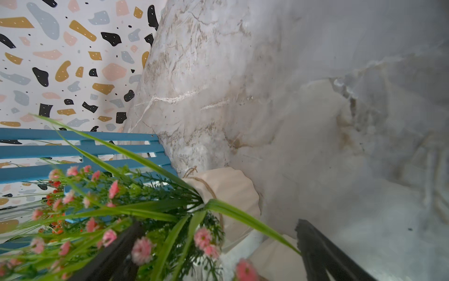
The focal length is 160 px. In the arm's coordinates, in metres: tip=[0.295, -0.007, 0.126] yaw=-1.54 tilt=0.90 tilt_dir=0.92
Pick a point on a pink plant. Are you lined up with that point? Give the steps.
Pink plant: at (141, 253)
Where the gripper would land, going straight down: (292, 192)
Gap right in the picture: about -0.026 m
Gap up in the picture: about -0.009 m
Picture right, in the arm's axes = (cos(yaw), sin(yaw)) = (cos(-1.54), sin(-1.54)) = (0.031, -1.000)
Picture up, in the arm's axes = (-sin(yaw), cos(yaw)) = (1.000, 0.031)
Move = gap right * picture right + gap up * picture up = -0.026 * (0.031, -1.000) + (-0.009) * (1.000, 0.031) = (-0.010, 0.026) m
New position = tip + move = (0.295, -0.007) + (-0.010, 0.026) = (0.285, 0.019) m
Distance to move = sqrt((-0.010)^2 + 0.026^2) = 0.028 m
Lined up (within 0.02 m)? 0.028 >= 0.02, so no
